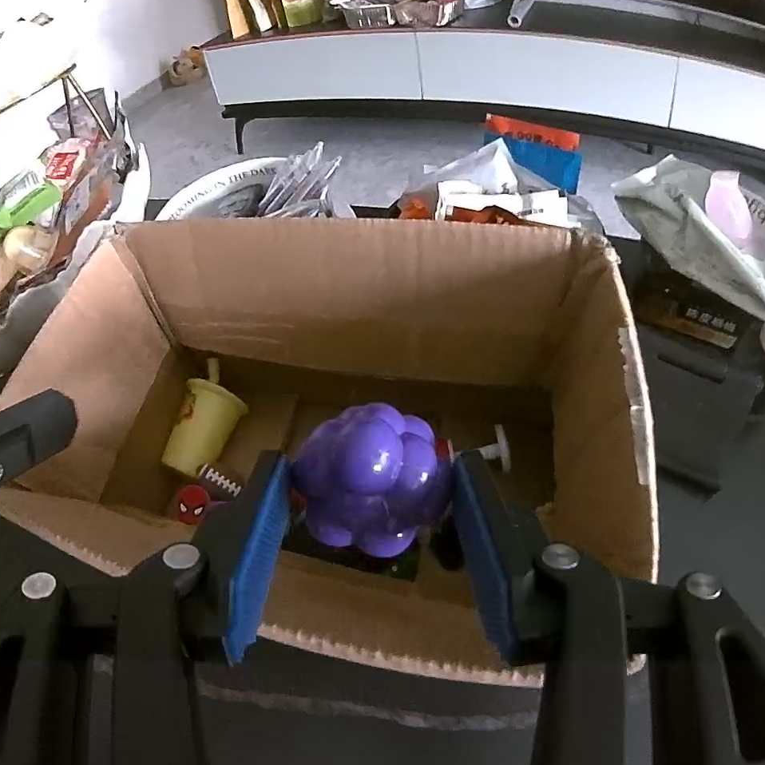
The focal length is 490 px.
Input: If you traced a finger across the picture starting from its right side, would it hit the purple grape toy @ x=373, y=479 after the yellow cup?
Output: no
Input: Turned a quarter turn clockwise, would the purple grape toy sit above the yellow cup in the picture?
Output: no
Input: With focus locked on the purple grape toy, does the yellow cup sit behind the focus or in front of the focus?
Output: behind the focus
